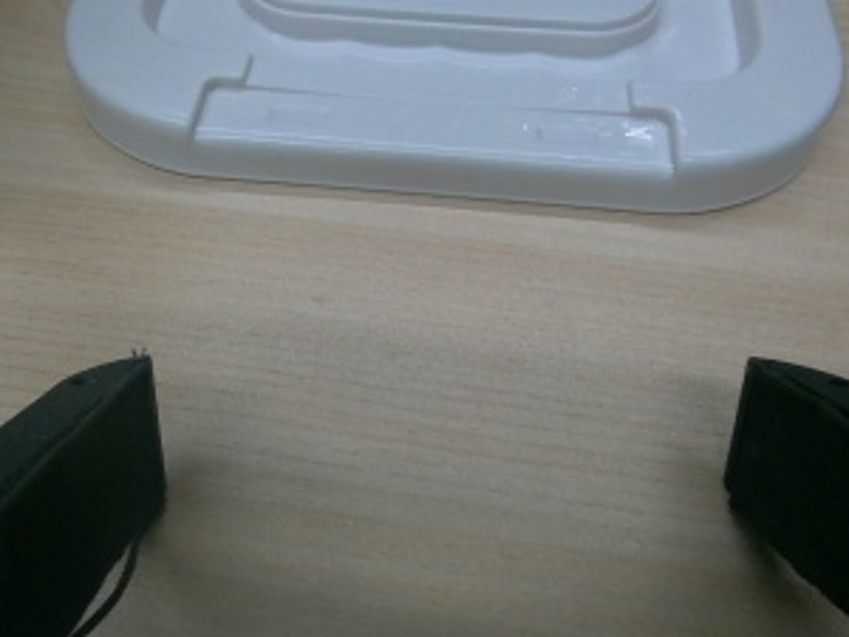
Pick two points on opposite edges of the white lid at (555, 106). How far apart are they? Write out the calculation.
Actual size ≈ 15.2 cm
Edges: (86, 106), (833, 106)
Apparent size = 833 - 86 = 747 px
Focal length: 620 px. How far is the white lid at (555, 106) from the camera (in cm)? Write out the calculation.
Depth = focal length * actual size / apparent size = 620 * 15.2 / 747 = 12.6 cm
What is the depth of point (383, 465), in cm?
10.1
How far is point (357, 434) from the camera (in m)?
0.10
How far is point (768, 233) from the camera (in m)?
0.12
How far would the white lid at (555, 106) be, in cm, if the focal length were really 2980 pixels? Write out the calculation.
Depth = focal length * actual size / apparent size = 2980 * 15.2 / 747 = 60.6 cm
